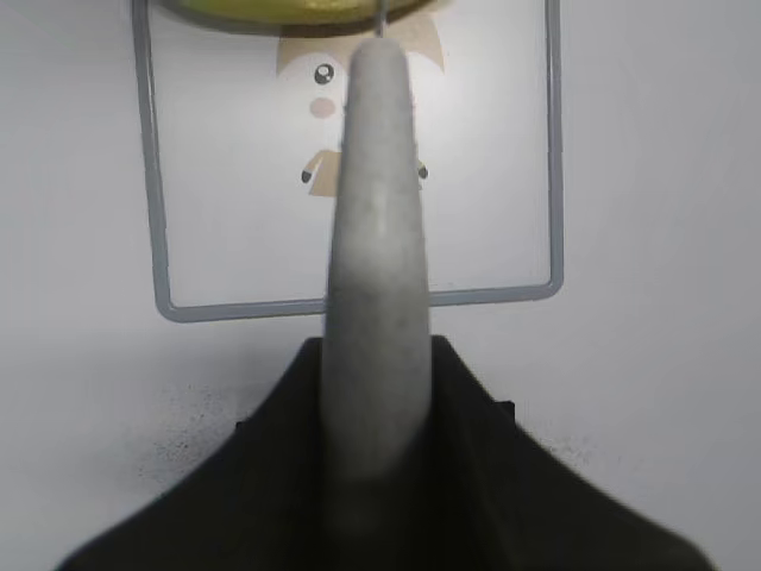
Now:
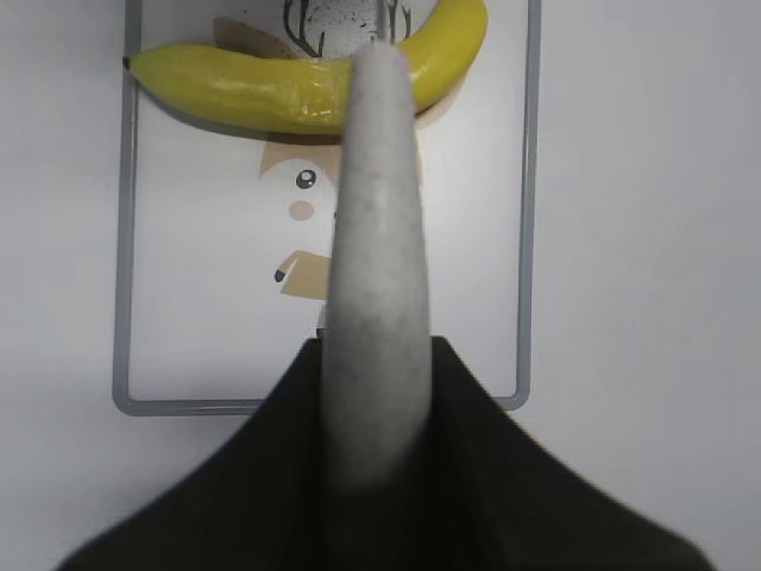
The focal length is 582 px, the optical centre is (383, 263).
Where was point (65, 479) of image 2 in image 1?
[119, 387]
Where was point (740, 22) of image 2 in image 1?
out of view
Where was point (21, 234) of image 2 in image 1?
[48, 151]
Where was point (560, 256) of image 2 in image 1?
[591, 138]
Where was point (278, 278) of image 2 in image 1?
[305, 179]
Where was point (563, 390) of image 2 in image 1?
[597, 275]
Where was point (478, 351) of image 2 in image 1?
[510, 241]
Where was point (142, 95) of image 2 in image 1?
[151, 2]
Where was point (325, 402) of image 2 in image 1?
on the gripper
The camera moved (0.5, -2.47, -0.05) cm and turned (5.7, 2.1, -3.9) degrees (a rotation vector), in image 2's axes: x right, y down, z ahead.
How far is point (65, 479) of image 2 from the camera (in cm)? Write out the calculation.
In image 1: (119, 387)
Lens distortion: small
Without the rotation = (119, 387) rotated by (-5.7, -2.1, 3.9) degrees = (75, 432)
Shift in y = 432 - 479 = -47 px
Pixels from centre = 432 - 263 = 169 px
Depth = (focal length × move down - pixels from centre × move ahead) / shift = (582 × (-2.47) - 169 × (-0.05)) / (-47) = (-1437.54 - (-8.45)) / (-47) = -1429.09 / (-47) = 30.4 cm
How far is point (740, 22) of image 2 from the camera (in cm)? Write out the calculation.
In image 1: out of view, so can't triangulate
Estimated depth ≈ 33.6 cm
